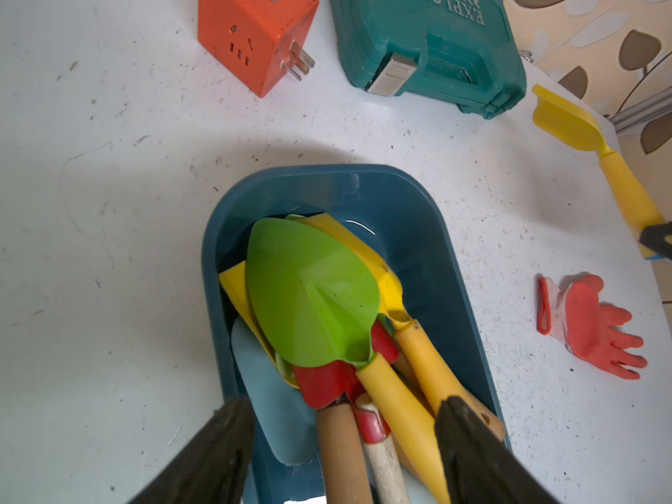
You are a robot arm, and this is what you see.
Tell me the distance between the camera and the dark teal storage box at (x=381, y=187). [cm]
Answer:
21.8 cm
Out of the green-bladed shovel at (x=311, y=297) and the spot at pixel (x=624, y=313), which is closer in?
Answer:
the green-bladed shovel at (x=311, y=297)
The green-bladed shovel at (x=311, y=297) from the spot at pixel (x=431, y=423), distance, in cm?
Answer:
9.1 cm
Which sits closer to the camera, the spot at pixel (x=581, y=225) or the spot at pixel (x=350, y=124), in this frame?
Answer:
the spot at pixel (x=350, y=124)
